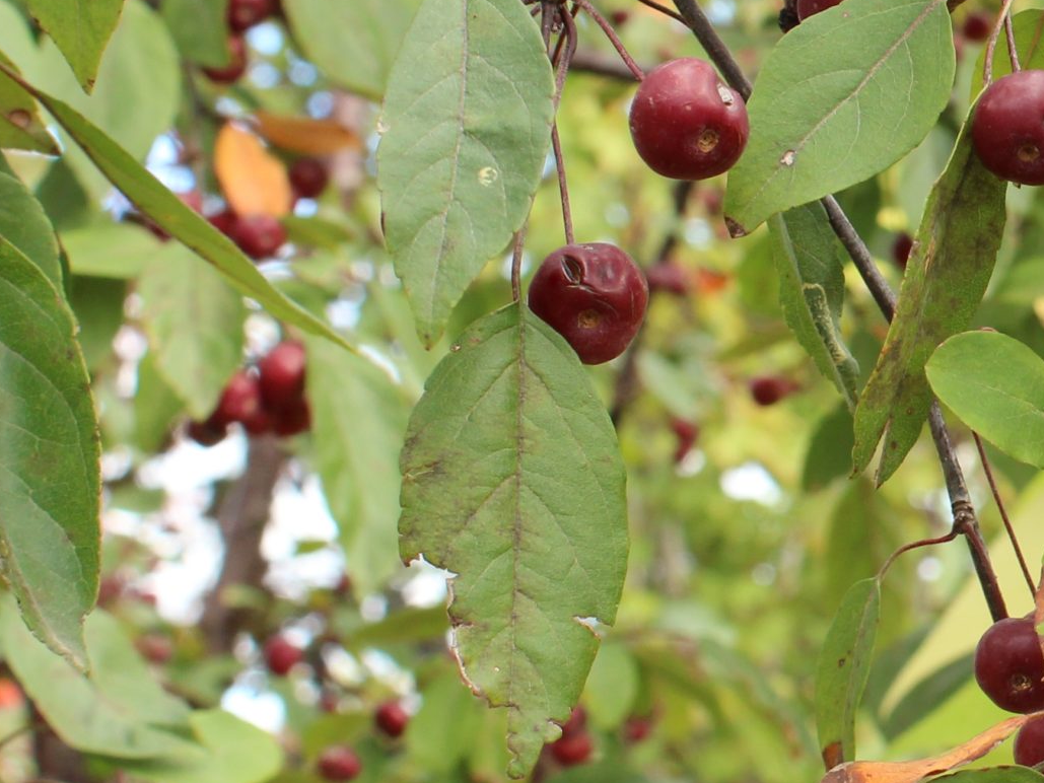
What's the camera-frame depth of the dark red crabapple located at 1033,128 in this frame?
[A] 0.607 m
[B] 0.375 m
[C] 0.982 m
B
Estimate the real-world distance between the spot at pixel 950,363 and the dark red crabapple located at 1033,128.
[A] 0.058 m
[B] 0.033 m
B
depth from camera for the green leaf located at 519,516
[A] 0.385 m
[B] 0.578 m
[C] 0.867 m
A
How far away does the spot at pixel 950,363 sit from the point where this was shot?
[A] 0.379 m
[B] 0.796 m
A
